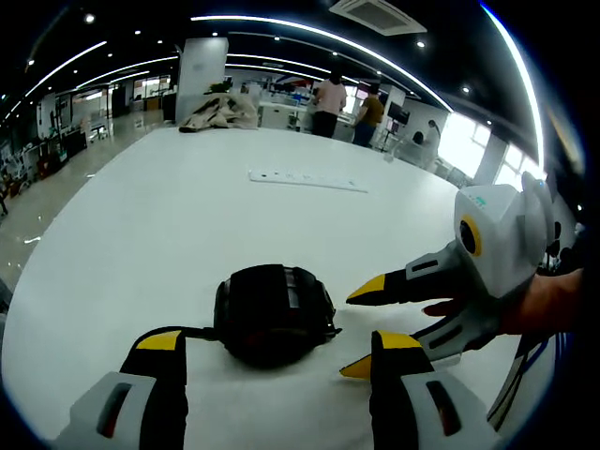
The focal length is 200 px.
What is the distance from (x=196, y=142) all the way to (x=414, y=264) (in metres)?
0.668

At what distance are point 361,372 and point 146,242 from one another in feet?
0.944

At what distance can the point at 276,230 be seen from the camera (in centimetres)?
29.1

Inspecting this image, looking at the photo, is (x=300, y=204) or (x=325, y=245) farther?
(x=300, y=204)

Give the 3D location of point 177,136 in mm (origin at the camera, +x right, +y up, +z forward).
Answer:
(-413, 384, 598)

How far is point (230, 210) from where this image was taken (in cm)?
30.6

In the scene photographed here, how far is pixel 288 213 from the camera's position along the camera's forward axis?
12.99 inches

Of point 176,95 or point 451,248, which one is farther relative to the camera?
point 176,95

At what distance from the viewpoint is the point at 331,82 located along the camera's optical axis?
209.3cm

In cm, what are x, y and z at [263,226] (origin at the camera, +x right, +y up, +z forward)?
(-3.4, 1.7, 29.2)

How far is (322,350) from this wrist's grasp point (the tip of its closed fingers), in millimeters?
80

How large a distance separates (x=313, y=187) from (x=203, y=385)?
0.402 m

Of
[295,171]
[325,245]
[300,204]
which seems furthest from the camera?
[295,171]

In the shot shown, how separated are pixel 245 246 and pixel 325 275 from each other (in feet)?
0.361

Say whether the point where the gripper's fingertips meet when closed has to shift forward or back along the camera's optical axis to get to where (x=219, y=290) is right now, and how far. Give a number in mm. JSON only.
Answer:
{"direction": "forward", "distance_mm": 18}

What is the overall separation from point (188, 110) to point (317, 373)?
4.003 ft

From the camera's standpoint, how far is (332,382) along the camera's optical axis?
0.145 metres

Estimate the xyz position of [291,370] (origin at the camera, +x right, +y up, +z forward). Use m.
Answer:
(0.004, -0.119, 0.150)

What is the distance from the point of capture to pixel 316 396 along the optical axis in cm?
13.3

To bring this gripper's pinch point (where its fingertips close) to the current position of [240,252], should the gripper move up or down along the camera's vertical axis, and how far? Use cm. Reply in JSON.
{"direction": "up", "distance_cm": 4.0}

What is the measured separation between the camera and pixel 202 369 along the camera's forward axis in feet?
0.438

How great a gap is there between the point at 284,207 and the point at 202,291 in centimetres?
20.2

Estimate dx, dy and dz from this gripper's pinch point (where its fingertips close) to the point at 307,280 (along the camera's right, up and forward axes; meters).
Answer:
(0.011, 0.030, 0.016)

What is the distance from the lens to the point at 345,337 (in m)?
0.183

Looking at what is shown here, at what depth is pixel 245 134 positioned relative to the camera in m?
0.698

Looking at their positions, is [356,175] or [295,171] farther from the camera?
[356,175]

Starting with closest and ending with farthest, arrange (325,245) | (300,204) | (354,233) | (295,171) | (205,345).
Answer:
(205,345)
(325,245)
(354,233)
(300,204)
(295,171)
